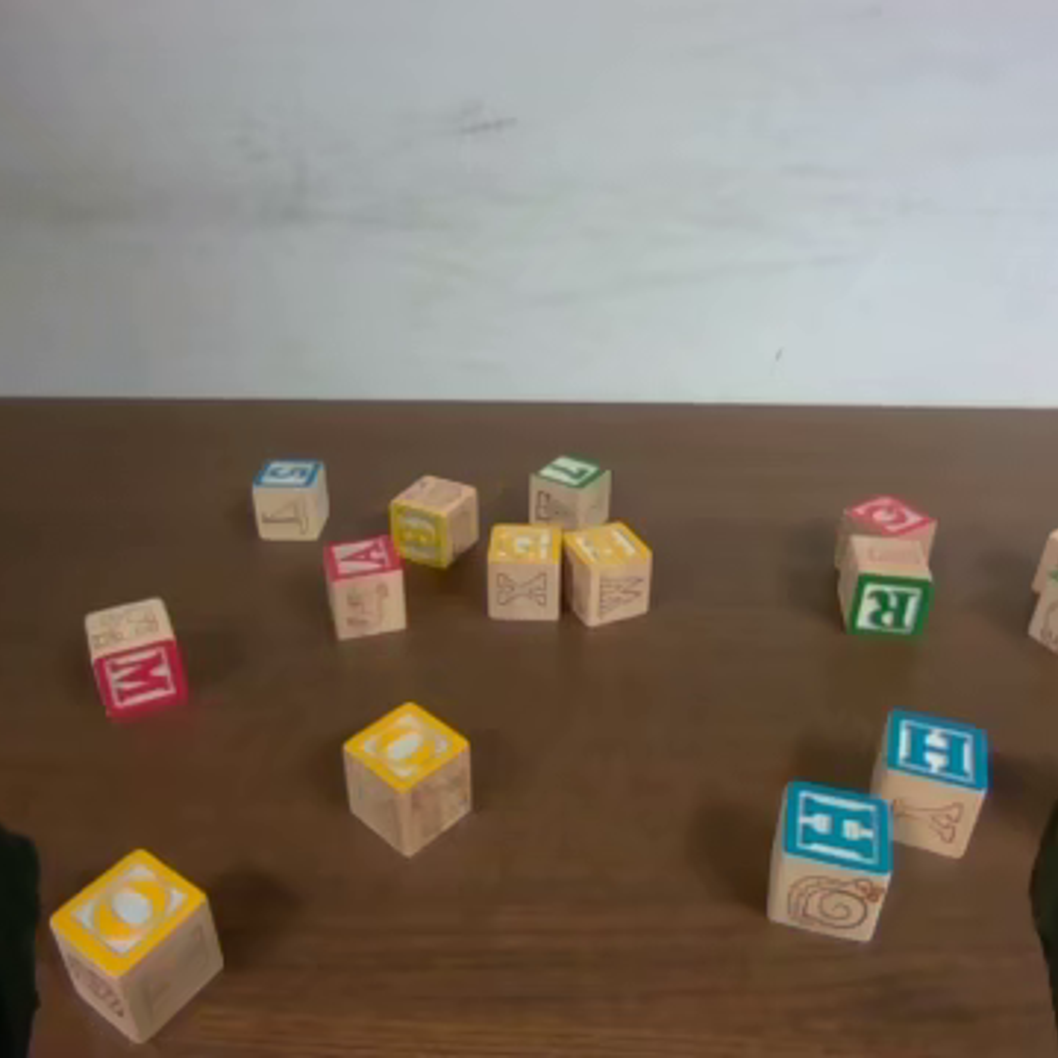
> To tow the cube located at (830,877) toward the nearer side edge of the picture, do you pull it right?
Yes
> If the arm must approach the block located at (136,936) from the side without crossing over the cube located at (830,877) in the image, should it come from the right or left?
Left
